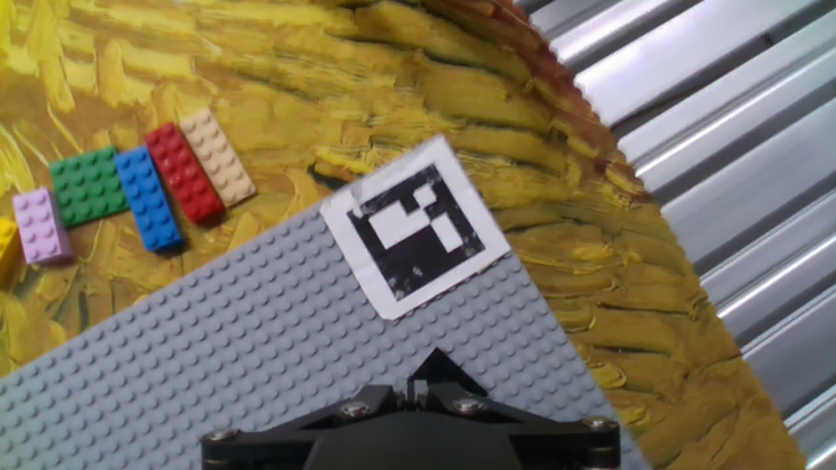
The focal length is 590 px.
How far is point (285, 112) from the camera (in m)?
0.292
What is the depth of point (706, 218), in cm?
29.5
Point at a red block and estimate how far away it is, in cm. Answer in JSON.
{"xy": [180, 171], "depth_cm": 27.7}
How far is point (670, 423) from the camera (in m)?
0.278
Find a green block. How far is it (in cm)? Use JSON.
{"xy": [92, 197], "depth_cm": 28.0}
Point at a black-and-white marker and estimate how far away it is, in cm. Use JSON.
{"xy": [416, 233], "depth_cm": 28.4}
